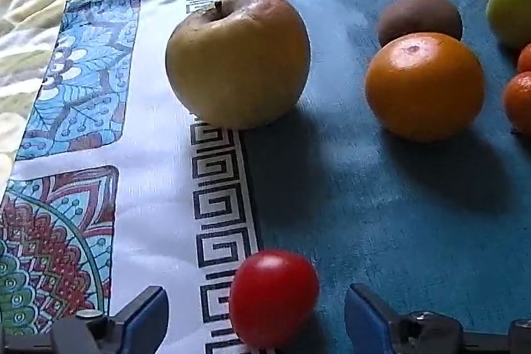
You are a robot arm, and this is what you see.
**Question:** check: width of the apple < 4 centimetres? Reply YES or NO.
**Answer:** NO.

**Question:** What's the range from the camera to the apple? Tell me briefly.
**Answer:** Close to 21.2 centimetres.

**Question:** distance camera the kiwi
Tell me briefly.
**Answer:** Looks like 25.4 centimetres.

